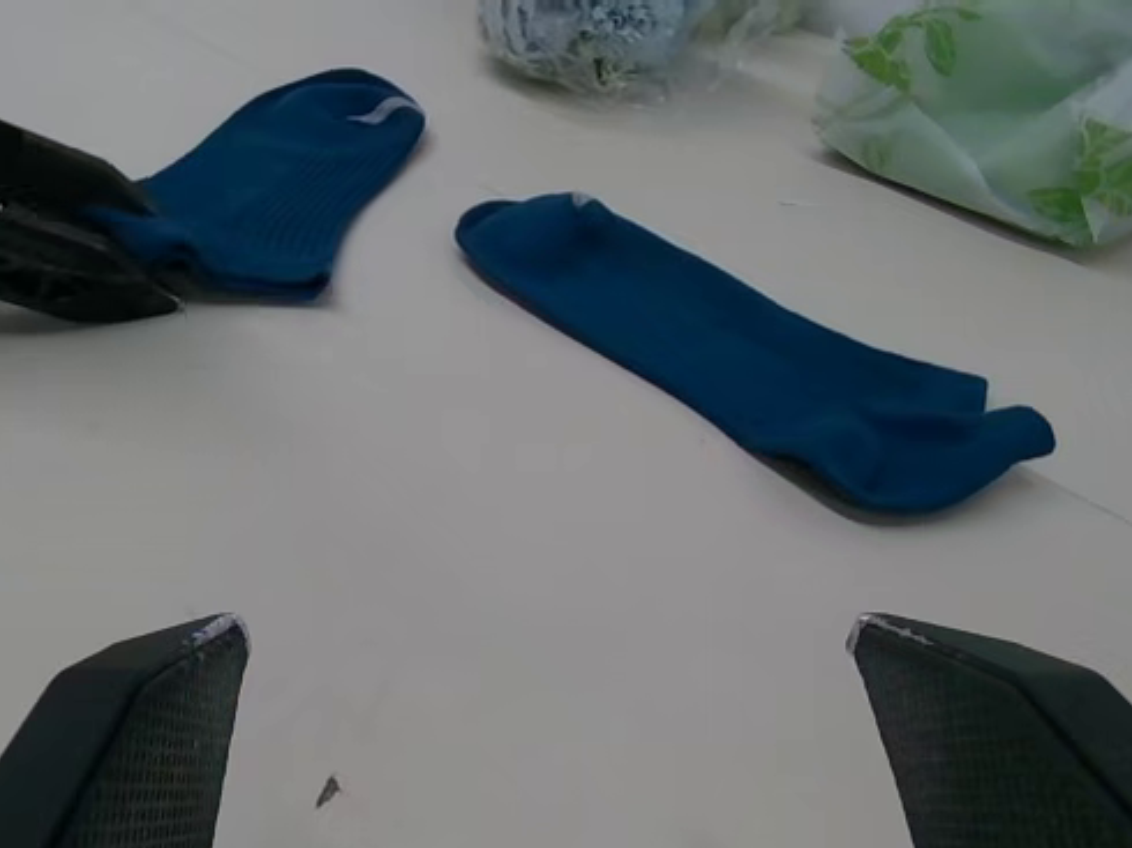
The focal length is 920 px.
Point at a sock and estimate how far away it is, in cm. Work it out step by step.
Position in the image: (892, 428)
Edge pixels: (458, 230), (995, 478)
Size in the image = sqrt((995 - 458)**2 + (478 - 230)**2) = 592 px
Actual size ~ 20.0 cm
Distance = focal length * actual size / size in the image = 920 * 20.0 / 592 = 31.1 cm
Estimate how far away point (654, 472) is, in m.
0.258
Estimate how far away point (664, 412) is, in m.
0.283
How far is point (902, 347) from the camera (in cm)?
33.0
